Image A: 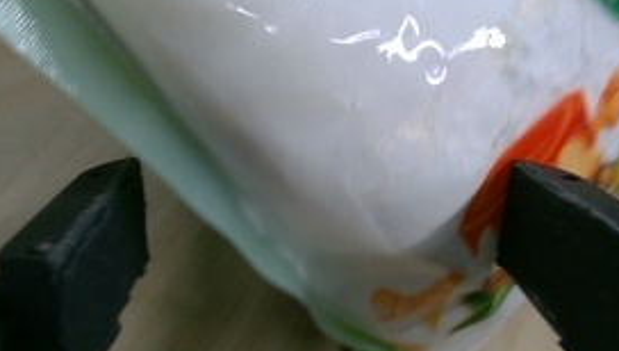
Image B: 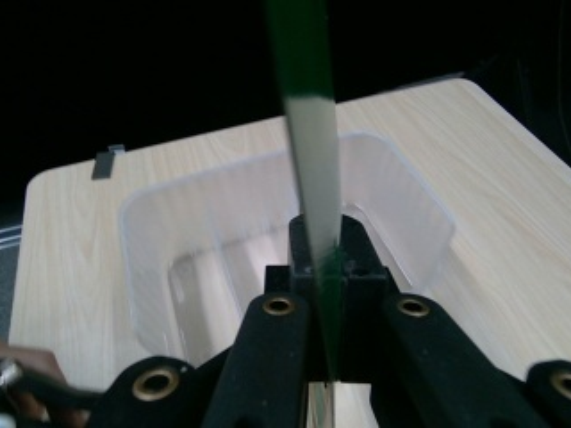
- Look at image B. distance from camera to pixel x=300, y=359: 5.7 centimeters
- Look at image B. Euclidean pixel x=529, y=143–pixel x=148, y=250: 45.6 centimeters
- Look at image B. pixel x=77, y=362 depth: 31.6 centimeters
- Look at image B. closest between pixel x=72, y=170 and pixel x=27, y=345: pixel x=27, y=345
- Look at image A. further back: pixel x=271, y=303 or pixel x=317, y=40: pixel x=271, y=303
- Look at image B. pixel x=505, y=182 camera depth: 43.6 centimeters
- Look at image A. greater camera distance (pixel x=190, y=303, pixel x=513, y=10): pixel x=190, y=303
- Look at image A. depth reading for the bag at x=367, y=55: 8.4 centimeters
